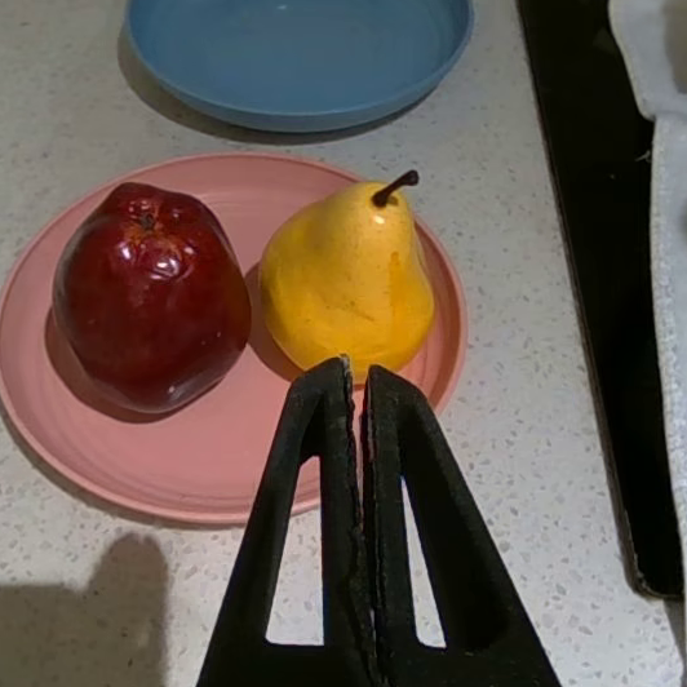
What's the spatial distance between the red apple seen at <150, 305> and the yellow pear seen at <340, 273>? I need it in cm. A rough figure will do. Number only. 6
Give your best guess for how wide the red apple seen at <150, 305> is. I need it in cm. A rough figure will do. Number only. 6
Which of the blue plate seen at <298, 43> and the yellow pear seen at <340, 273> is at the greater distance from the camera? blue plate
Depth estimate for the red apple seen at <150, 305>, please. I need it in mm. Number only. 263
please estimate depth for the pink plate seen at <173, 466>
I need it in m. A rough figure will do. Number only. 0.30
